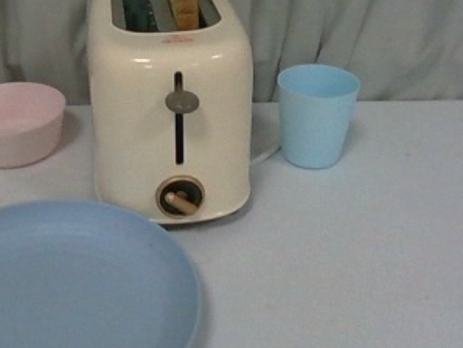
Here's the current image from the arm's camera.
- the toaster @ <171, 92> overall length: 19 cm
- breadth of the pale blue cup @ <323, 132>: 6 cm
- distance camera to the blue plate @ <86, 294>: 46 cm
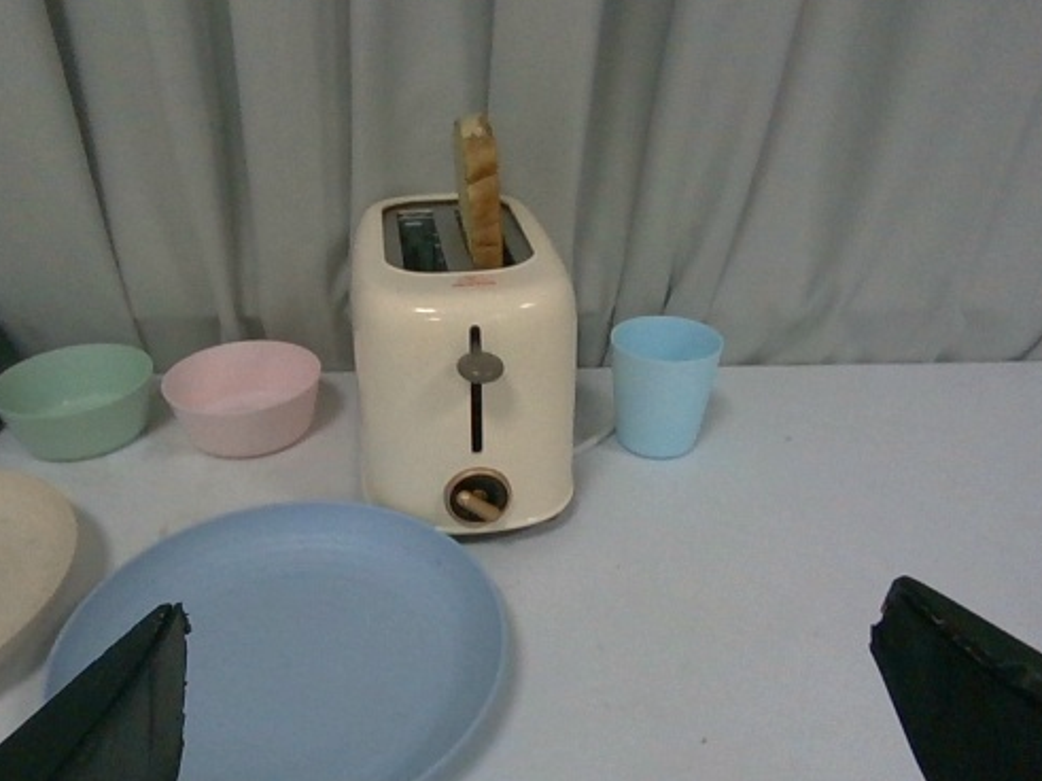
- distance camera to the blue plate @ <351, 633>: 46 cm
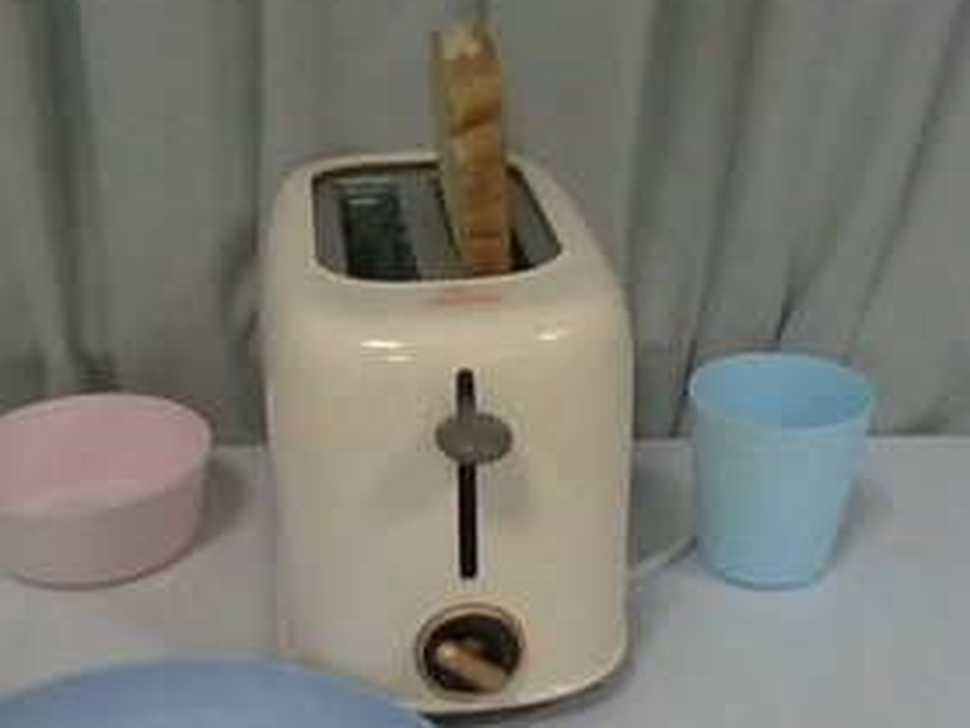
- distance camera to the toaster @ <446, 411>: 45 cm
